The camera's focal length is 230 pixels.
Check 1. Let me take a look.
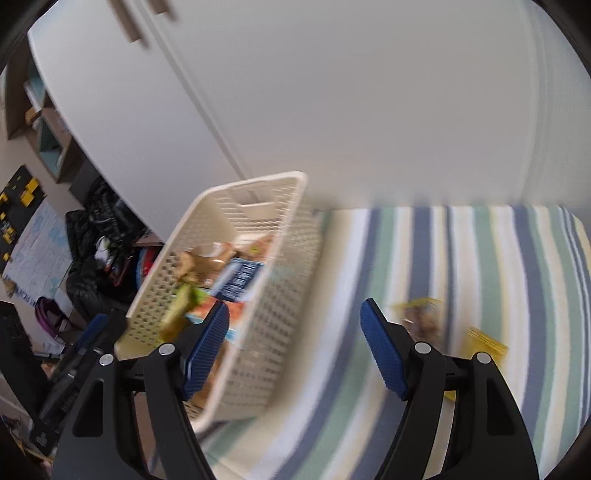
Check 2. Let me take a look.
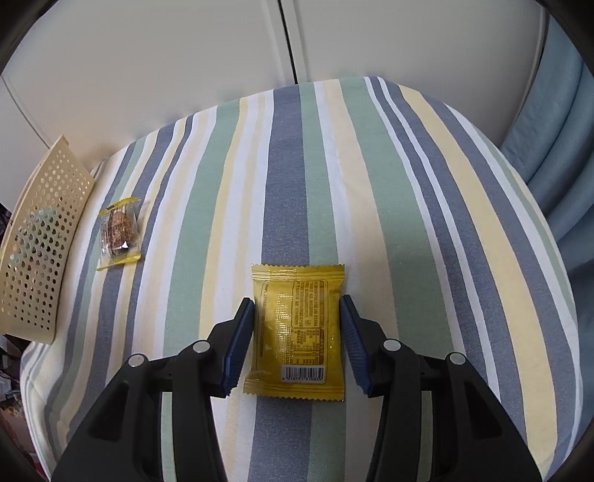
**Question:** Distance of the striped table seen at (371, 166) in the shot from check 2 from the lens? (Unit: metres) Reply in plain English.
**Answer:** That's 0.162 m.

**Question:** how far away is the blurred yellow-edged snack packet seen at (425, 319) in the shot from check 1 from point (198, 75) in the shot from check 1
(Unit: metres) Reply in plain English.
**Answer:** About 0.392 m, straight-line.

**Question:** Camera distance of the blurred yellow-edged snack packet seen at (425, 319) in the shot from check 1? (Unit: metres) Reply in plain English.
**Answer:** 0.205 m.

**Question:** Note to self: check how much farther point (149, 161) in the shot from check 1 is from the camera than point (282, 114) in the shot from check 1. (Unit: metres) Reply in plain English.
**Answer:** 0.119 m.

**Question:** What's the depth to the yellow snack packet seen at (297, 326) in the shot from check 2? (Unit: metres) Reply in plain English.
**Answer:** 0.112 m.

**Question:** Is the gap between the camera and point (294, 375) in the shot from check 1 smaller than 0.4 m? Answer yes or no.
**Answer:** yes

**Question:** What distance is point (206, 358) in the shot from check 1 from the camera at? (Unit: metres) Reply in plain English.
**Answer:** Depth: 0.080 m.

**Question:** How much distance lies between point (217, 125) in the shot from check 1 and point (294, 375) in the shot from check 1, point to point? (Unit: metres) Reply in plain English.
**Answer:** Roughly 0.336 m.

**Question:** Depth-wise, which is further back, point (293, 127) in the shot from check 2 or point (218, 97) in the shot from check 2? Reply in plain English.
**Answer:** I think point (218, 97) in the shot from check 2.

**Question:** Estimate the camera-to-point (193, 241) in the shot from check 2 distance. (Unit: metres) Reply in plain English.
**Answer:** Its depth is about 0.159 m.

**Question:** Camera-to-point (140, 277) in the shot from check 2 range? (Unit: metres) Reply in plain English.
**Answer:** It's 0.153 m away.

